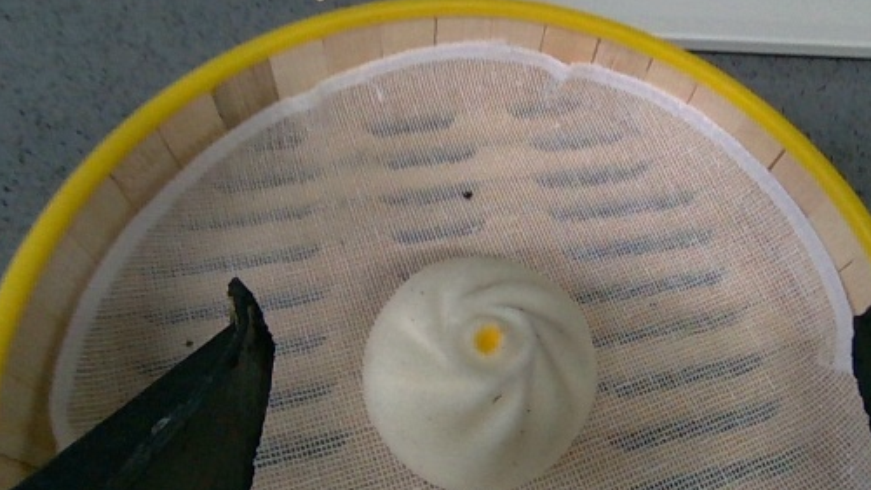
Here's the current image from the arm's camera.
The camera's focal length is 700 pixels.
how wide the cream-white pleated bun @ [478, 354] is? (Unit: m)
0.055
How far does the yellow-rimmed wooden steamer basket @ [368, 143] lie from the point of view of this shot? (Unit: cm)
22.0
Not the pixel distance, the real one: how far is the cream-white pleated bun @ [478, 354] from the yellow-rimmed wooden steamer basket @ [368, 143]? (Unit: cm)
9.1
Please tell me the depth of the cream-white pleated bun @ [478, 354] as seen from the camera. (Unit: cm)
15.4
